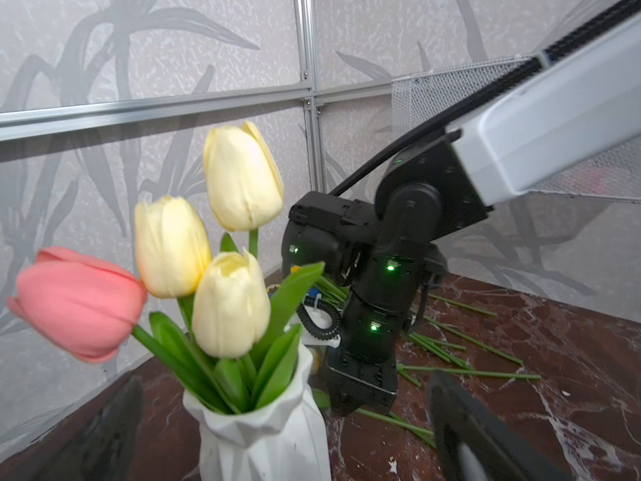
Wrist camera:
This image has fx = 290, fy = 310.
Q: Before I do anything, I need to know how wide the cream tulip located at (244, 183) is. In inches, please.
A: Around 1.3 in
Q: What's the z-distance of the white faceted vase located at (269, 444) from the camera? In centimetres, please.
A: Around 14.7 cm
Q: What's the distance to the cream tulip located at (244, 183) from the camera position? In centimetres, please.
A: Around 12.1 cm
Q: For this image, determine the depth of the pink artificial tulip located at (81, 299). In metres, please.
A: Around 0.110 m
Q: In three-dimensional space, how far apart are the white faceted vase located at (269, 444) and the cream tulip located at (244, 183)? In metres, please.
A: Around 0.124 m
